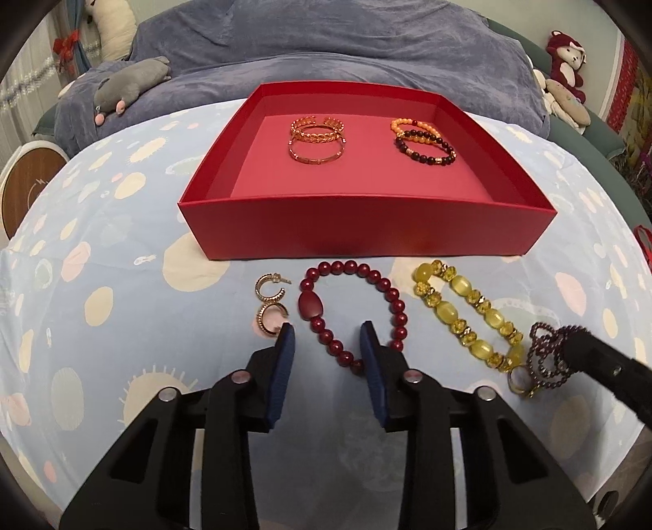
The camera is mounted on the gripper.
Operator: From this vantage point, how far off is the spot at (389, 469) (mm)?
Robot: 86 mm
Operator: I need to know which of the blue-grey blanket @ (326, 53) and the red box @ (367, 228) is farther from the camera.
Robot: the blue-grey blanket
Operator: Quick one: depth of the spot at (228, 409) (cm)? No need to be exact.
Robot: 6 cm
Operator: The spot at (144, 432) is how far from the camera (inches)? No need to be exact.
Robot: 2 in
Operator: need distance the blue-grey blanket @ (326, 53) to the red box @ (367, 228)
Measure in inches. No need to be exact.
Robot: 43 in
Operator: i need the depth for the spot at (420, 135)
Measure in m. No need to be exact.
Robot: 0.24 m
